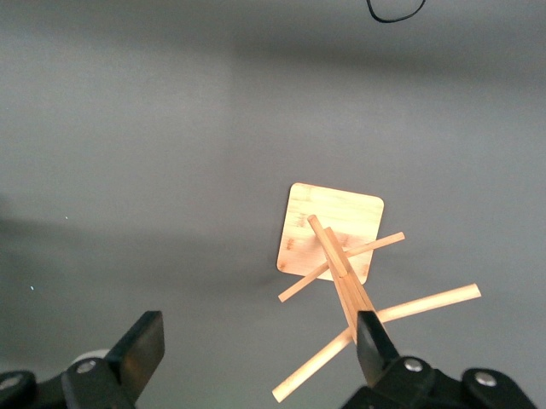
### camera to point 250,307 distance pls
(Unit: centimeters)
Point 250,307 sits about 60.8 centimeters away.

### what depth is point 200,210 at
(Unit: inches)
Looks like 22.9 inches.

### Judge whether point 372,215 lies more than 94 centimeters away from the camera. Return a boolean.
false

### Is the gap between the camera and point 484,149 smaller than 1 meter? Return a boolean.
true

